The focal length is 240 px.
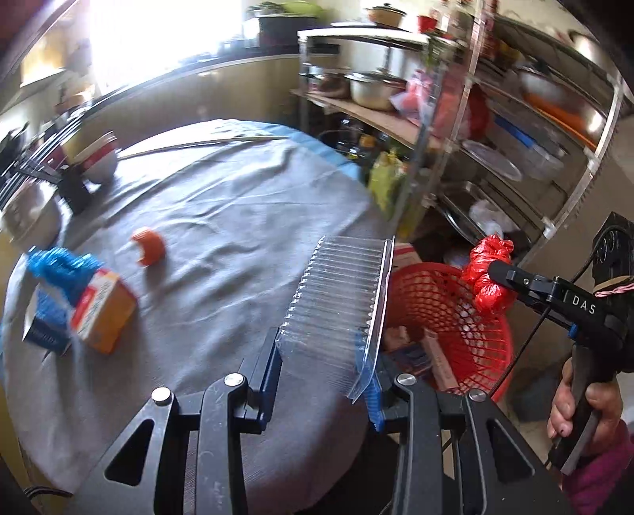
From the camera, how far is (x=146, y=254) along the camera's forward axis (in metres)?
0.244

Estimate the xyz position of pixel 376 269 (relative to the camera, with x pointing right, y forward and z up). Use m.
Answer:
(0.027, 0.110, 0.001)

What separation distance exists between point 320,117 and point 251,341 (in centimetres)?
115.9

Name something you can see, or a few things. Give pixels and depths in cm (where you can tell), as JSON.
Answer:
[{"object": "red-banded pot", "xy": [99, 158]}, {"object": "grey cloth-covered table", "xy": [222, 222], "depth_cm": 30.4}, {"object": "long stick", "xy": [206, 143], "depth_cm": 45.7}, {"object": "orange peel", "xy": [149, 245], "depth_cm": 24.5}, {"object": "orange carton", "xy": [105, 309]}, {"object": "blue wrapper", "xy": [60, 265]}]

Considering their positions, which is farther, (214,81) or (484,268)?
(214,81)

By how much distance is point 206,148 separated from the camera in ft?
1.448

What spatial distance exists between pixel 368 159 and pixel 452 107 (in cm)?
41.2

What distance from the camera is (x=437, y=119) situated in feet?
1.535

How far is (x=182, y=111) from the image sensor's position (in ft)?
3.480

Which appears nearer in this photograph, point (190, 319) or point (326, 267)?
point (326, 267)

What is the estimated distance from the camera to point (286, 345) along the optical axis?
0.099 meters

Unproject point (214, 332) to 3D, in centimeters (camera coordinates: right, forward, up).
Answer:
(-9.9, 21.6, -6.0)

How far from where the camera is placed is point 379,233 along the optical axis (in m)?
0.299

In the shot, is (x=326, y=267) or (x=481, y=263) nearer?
(x=326, y=267)

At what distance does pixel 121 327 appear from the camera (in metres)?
0.202

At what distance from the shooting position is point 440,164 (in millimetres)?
517

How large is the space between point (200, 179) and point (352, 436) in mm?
429

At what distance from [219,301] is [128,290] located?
0.369 feet
